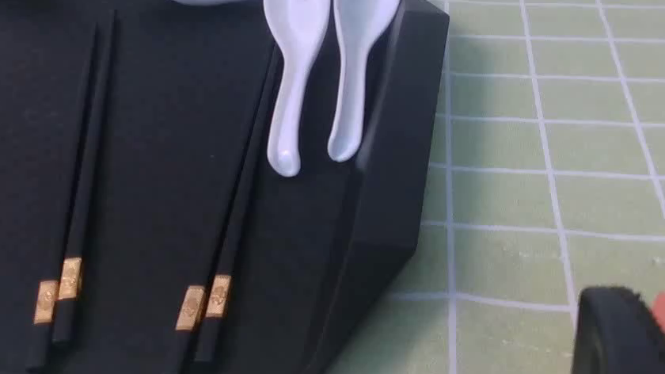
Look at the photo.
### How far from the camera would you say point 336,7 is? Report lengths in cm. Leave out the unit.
39

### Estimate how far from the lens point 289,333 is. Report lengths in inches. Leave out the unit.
10

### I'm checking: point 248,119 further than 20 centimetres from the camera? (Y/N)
Y

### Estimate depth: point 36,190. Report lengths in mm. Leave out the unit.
319

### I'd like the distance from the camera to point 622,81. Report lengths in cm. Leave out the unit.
37

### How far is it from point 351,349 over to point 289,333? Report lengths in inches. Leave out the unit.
1

